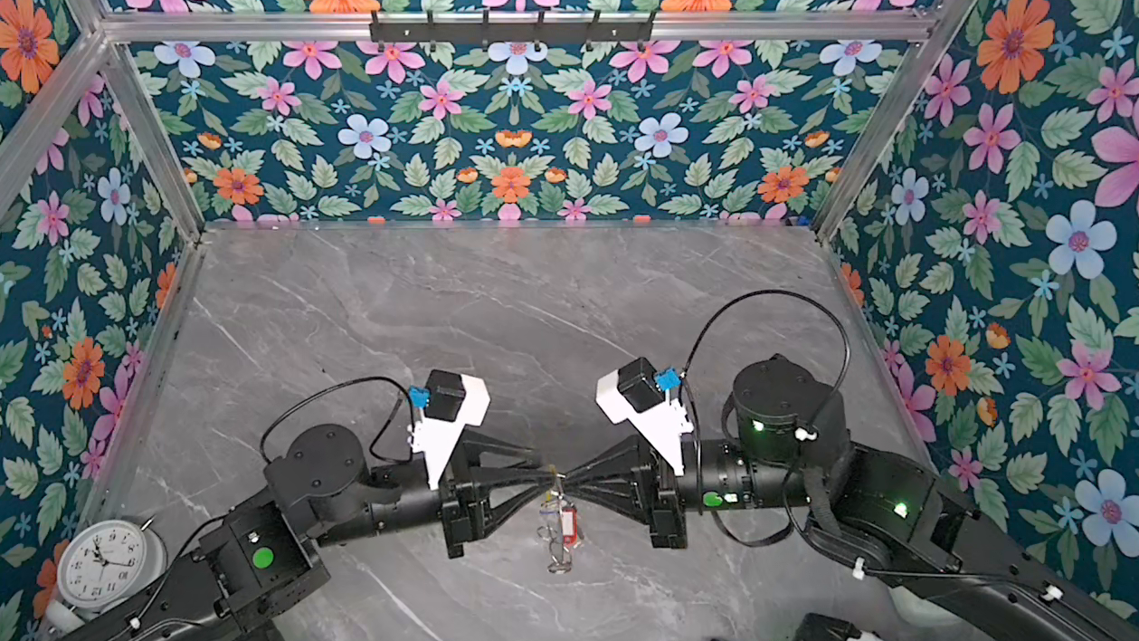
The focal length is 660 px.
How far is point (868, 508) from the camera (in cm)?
46.2
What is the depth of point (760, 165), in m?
1.171
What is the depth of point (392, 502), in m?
0.542
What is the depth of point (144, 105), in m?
1.047
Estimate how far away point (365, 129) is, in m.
1.110
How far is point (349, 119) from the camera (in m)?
1.097
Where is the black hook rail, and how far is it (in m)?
(542, 31), 0.933 m
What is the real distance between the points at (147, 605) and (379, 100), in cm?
79.5
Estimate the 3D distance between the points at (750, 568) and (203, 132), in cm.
105.8
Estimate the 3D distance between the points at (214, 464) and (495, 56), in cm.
72.8
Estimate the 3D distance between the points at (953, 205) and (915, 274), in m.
0.126
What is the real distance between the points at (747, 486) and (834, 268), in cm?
85.7
